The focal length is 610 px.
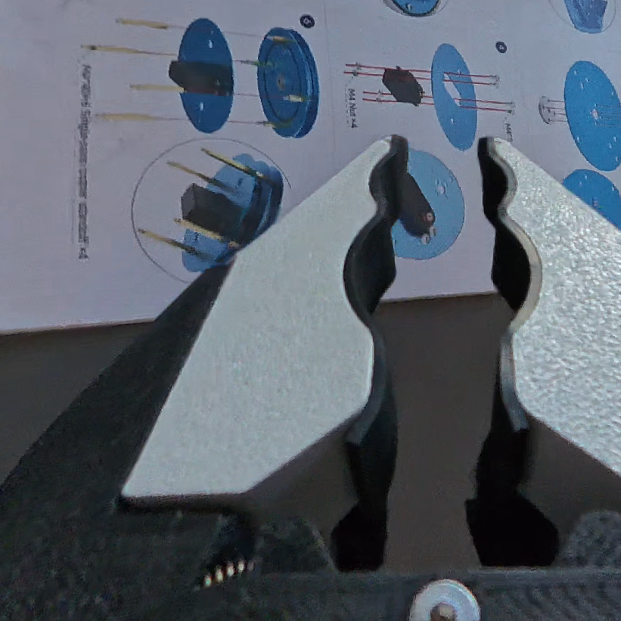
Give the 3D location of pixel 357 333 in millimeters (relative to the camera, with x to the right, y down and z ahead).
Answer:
(7, 2, 86)

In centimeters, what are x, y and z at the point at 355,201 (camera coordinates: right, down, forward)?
(0.8, -2.0, 10.9)

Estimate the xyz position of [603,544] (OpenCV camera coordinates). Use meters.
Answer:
(0.028, 0.022, 0.059)

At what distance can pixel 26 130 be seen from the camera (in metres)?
0.184

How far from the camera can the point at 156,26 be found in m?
0.194

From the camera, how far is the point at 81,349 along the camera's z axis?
18.3 centimetres

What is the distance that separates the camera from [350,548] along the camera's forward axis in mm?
192

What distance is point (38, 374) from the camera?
180 millimetres

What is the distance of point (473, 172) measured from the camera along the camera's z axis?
8.49 inches

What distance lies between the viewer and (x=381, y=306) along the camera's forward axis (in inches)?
8.01

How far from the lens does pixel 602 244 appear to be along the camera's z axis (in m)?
0.090

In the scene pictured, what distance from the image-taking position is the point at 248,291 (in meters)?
0.096
